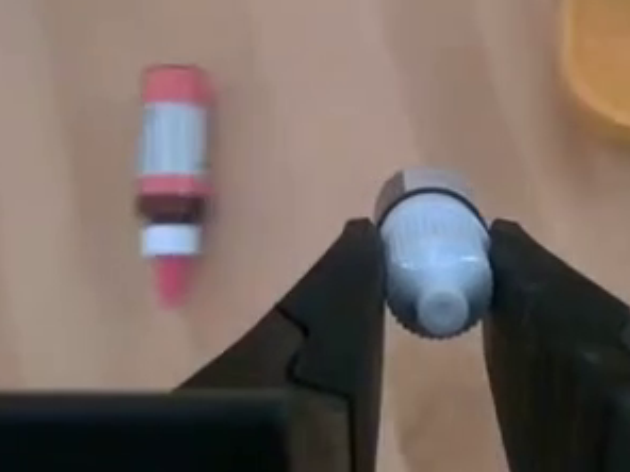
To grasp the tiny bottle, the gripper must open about 14 mm.
